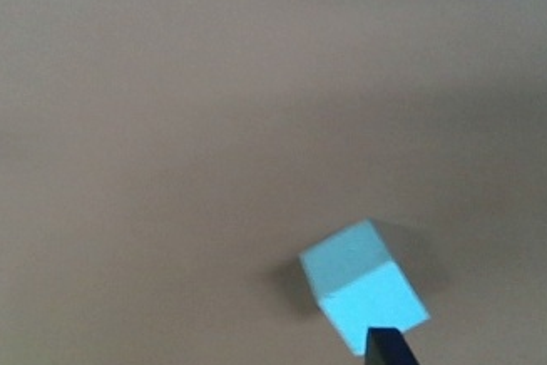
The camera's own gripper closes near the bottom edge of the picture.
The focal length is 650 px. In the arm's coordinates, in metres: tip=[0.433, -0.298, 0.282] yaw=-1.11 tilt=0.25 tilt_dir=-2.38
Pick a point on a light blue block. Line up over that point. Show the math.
Light blue block: pixel (362, 288)
Where the gripper would land: (167, 68)
Offset right in the picture ≈ 0.126 m
Offset up in the picture ≈ -0.145 m
Picture right, in the arm's axes = (cos(yaw), sin(yaw)) = (cos(-1.11), sin(-1.11)) = (0.445, -0.896)
Picture up, in the arm's axes = (-sin(yaw), cos(yaw)) = (0.896, 0.445)
Move = offset right * picture right + offset up * picture up = 0.126 * (0.445, -0.896) + (-0.145) * (0.896, 0.445) = (-0.074, -0.177) m
Target = tip + move = (0.433, -0.298) + (-0.074, -0.177) = (0.359, -0.475) m
Distance to move = sqrt((-0.074)^2 + (-0.177)^2) = 0.192 m
Lined up already (within 0.02 m)? 0.192 >= 0.02, so no
